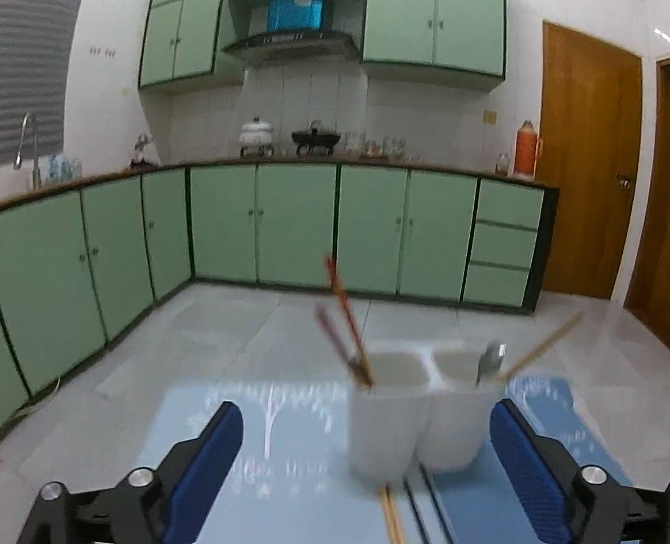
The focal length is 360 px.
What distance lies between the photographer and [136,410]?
1047 mm

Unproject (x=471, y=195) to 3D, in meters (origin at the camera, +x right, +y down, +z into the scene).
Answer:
(0.697, -0.410, 1.702)

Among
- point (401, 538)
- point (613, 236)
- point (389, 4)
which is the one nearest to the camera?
point (401, 538)

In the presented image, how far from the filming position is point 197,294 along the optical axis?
2.03 metres

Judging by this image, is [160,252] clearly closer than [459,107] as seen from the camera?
Yes

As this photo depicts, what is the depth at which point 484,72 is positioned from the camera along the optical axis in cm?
156.6

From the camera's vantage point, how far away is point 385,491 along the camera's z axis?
0.30 meters

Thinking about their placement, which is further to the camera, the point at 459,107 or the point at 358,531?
the point at 459,107

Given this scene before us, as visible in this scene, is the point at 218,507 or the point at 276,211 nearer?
the point at 218,507

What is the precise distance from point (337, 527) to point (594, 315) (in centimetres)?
242.3

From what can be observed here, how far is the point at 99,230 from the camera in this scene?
4.251 feet

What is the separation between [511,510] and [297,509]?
21.4 centimetres

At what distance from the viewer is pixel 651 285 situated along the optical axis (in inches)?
74.19

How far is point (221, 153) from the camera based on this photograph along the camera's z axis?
2.44 meters

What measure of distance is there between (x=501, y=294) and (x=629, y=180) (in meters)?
1.49

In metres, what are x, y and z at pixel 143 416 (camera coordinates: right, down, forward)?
(-0.684, 0.481, 1.031)

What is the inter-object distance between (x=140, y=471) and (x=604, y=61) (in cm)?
298.7

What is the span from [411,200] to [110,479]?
177.0 cm

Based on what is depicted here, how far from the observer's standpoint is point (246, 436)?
365mm

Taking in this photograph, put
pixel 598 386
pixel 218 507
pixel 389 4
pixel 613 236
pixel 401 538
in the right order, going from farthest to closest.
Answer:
pixel 613 236 → pixel 389 4 → pixel 598 386 → pixel 218 507 → pixel 401 538

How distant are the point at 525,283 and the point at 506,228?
1.122 ft

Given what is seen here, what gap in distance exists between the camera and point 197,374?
1.28 meters

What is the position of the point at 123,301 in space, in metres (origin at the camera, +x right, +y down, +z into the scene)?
(-1.035, 0.115, 1.496)
